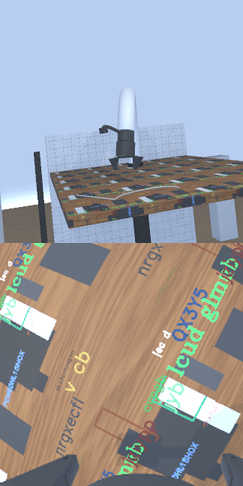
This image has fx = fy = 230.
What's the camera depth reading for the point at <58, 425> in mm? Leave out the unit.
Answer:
223
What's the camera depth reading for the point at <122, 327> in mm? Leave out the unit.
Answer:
205
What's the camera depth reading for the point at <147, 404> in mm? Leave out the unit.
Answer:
203
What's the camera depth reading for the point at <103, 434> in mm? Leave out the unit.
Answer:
213
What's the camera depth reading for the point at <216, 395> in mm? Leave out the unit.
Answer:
190
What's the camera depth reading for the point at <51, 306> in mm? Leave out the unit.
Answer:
219
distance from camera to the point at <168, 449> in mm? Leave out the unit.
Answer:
201
